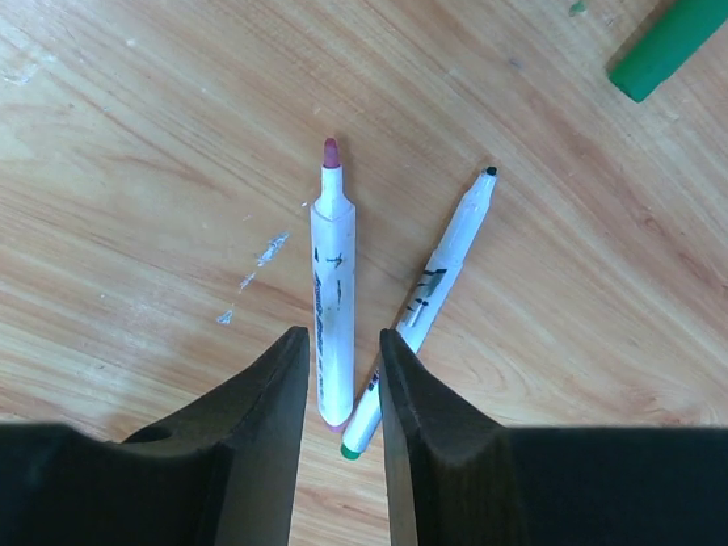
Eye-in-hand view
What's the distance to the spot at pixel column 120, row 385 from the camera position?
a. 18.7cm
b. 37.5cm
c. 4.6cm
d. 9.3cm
a.
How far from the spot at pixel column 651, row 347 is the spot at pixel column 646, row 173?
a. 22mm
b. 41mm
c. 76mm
c.
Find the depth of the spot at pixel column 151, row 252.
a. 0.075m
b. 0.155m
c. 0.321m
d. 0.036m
b.
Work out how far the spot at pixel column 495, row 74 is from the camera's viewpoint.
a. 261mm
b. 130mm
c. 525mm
b.
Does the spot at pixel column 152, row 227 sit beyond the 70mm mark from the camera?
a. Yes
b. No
a.
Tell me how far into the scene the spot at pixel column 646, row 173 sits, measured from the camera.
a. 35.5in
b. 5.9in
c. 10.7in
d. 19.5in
b.
